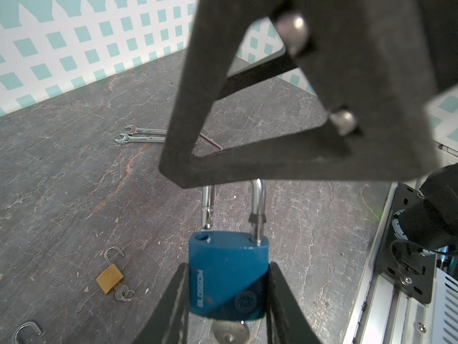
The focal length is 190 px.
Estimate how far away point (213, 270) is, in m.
0.086
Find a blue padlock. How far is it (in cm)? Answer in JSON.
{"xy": [224, 261], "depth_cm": 8.5}
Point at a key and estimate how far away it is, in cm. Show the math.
Location: (230, 331)
Edge pixels: (211, 332), (249, 332)
Size in the image = 249 - 211 = 38 px
Physical size ≈ 1.9 cm
Distance = focal length * physical size / size in the image = 190 * 1.9 / 38 = 9.5 cm
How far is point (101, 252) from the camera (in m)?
0.274
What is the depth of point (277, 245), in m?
0.299
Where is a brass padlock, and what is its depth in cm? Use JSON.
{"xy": [109, 278], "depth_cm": 24.7}
